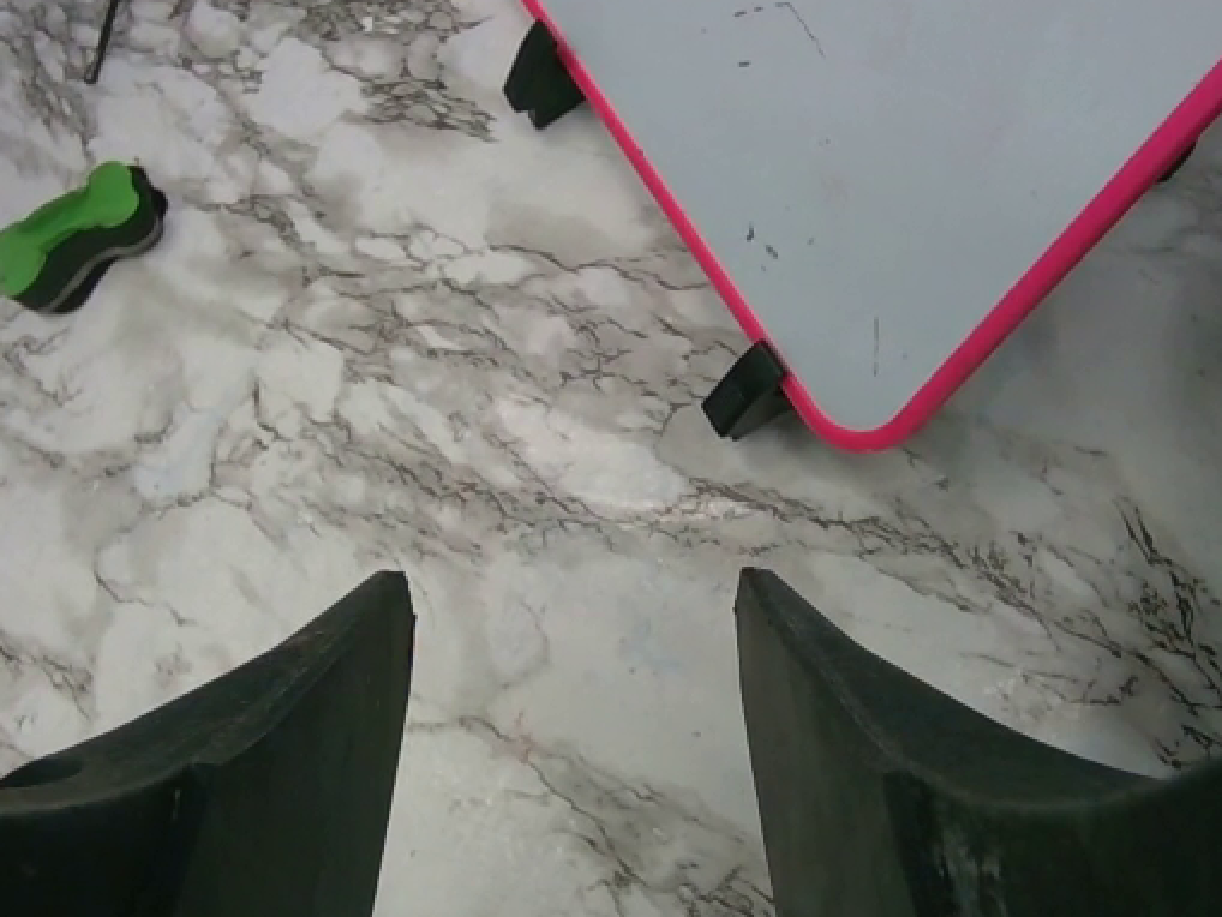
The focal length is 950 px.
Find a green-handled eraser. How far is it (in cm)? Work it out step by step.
Pixel: (54, 258)
Edges: (3, 294), (156, 190)
Size in the image = √((156 − 3)² + (294 − 190)²) = 185 px
Physical size ≈ 7.7 cm
Depth = focal length × physical size ÷ size in the image = 950 × 7.7 ÷ 185 = 39.5 cm
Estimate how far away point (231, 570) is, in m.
0.351
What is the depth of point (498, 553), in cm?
32.2
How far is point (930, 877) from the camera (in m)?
0.060
